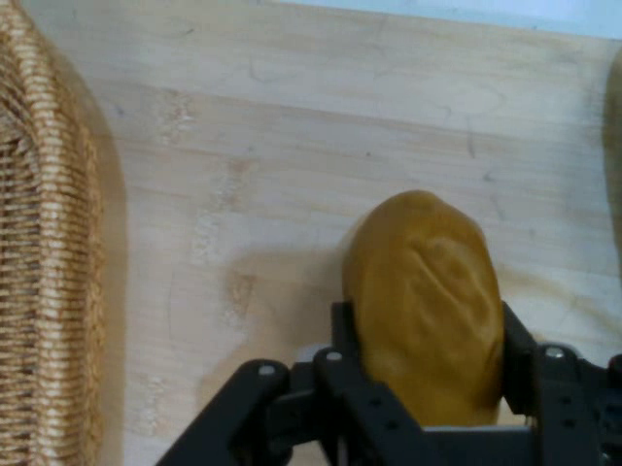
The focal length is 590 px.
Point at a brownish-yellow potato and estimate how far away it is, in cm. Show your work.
Position in the image: (427, 302)
Opposite edges: (359, 335), (499, 292)
Span in pixels = √((499 - 359)² + (335 - 292)²) = 146 px
Physical span ≈ 4.0 cm
Depth = focal length · physical span / span in pixels = 590 · 4.0 / 146 = 16.2 cm
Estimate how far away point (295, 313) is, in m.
0.23
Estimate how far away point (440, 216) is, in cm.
16.7
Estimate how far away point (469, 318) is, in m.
0.15
